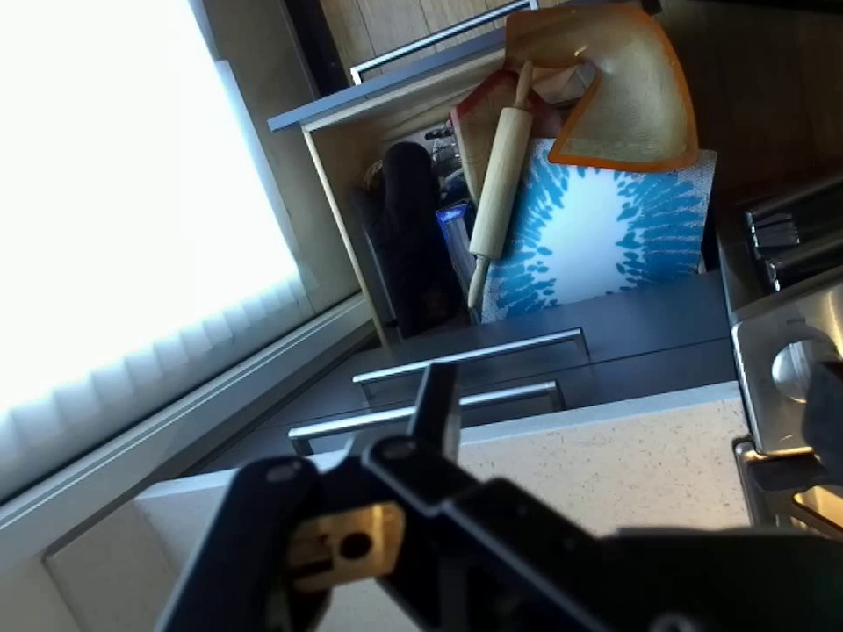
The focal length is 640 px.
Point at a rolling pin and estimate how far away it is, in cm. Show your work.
Pixel: (501, 179)
Edges: (470, 313), (530, 62)
Apparent span = √((530 - 470)² + (313 - 62)²) = 258 px
Physical span ≈ 46.9 cm
Distance = focal length · physical span / apparent span = 640 · 46.9 / 258 = 116.3 cm
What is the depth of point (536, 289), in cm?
114.1
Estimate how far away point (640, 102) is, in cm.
106.9
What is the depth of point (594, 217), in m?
1.094
